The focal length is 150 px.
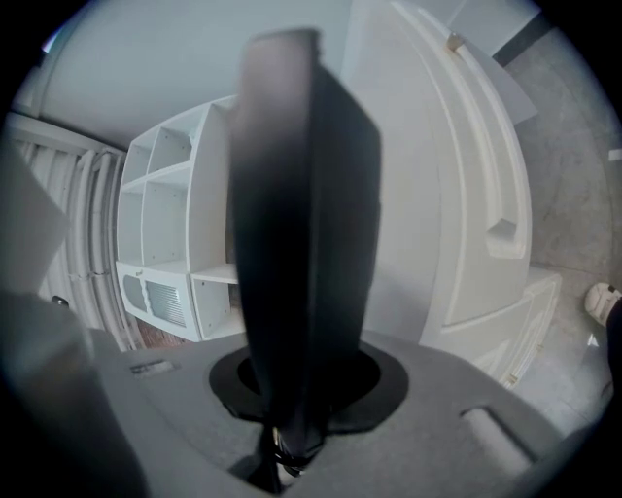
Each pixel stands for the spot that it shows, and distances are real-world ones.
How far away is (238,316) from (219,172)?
2.328 feet

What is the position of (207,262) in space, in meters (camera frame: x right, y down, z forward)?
(-0.449, 0.059, 0.547)

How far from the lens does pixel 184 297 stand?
1.422ft

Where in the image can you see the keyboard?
(301, 243)

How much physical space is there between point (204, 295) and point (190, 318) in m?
0.113

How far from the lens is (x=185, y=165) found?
1.348 feet

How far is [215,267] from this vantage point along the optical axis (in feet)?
1.850

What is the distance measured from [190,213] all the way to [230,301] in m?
0.556

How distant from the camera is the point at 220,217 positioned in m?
0.623

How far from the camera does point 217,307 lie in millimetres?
573

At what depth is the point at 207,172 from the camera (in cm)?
49.0

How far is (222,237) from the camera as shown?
648 millimetres

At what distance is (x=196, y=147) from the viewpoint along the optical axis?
40.2 cm

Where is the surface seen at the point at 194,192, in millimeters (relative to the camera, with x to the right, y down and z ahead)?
(-440, -210, 441)
